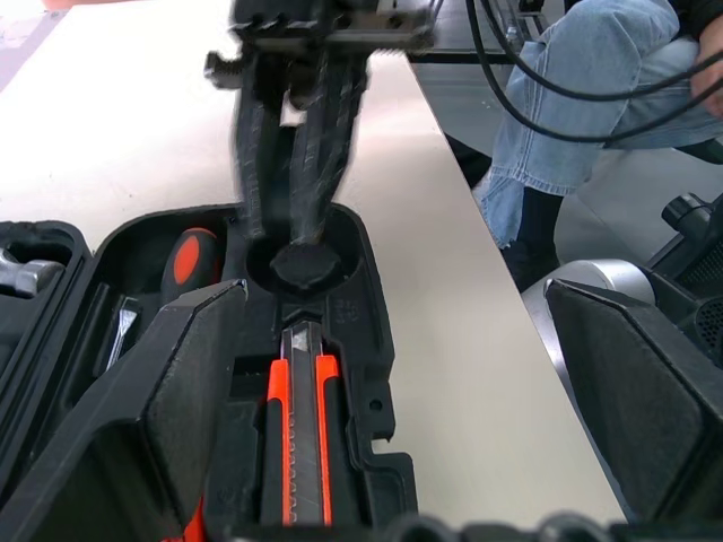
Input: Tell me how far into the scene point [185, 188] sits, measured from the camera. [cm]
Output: Roughly 30.0 centimetres from the viewpoint.
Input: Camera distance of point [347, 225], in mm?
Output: Approximately 232 millimetres.
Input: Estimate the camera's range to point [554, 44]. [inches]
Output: 30.7 inches or so.
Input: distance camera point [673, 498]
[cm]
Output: Point [673, 498] sits about 6.5 centimetres away.
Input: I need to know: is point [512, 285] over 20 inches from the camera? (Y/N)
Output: N
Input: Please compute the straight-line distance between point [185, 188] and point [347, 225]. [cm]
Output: About 13.5 centimetres, straight-line.
